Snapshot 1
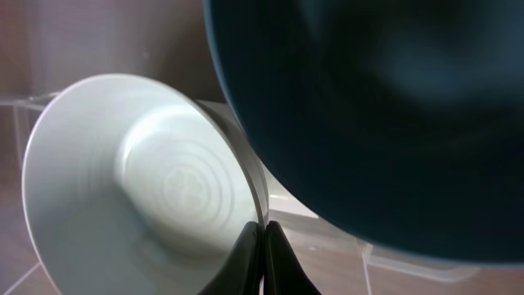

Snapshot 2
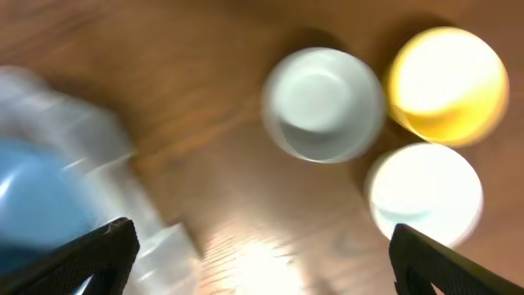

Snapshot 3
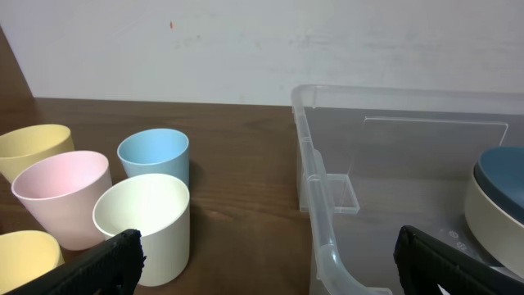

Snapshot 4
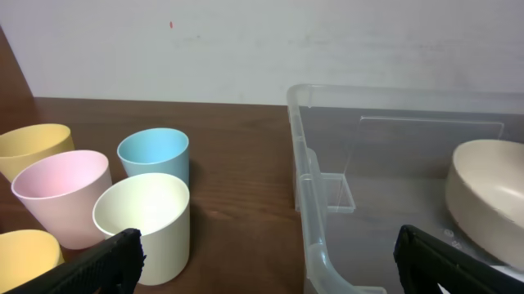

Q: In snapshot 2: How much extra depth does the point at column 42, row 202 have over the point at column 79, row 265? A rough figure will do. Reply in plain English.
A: From the viewpoint, the point at column 42, row 202 is farther than the point at column 79, row 265 by approximately 22 cm.
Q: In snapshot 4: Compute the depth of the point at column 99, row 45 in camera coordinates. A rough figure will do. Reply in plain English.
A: The distance between the lens and the point at column 99, row 45 is 54 cm.
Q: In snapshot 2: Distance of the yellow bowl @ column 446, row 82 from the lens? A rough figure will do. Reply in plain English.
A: The scene depth at the yellow bowl @ column 446, row 82 is 32 cm.
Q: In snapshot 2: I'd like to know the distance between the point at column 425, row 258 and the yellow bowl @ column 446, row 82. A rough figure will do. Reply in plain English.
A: Taking depth into account, the point at column 425, row 258 and the yellow bowl @ column 446, row 82 are 33 cm apart.
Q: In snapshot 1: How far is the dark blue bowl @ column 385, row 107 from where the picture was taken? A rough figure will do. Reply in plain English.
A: The scene depth at the dark blue bowl @ column 385, row 107 is 15 cm.
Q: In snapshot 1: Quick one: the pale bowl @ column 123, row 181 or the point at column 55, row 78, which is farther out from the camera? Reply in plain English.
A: Of the point at column 55, row 78 and the pale bowl @ column 123, row 181, the one farther from the camera is the point at column 55, row 78.
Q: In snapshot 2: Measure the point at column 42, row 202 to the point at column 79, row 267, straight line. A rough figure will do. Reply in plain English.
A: The distance of the point at column 42, row 202 from the point at column 79, row 267 is about 30 cm.
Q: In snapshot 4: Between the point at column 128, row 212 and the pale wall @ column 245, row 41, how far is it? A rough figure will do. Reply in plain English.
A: Going straight from the pale wall @ column 245, row 41 to the point at column 128, row 212 covers 40 cm.
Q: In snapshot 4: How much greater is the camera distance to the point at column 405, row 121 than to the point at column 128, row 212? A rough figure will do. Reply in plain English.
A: The depth of the point at column 405, row 121 exceeds that of the point at column 128, row 212 by 9 cm.
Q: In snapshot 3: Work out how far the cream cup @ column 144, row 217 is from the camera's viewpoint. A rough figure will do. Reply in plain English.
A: The distance from the camera to the cream cup @ column 144, row 217 comes out to 27 cm.
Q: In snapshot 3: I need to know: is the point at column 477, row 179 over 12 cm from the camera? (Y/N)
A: Y.
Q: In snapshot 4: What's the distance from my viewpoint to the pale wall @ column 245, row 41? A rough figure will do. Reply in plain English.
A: The camera is separated from the pale wall @ column 245, row 41 by 52 cm.
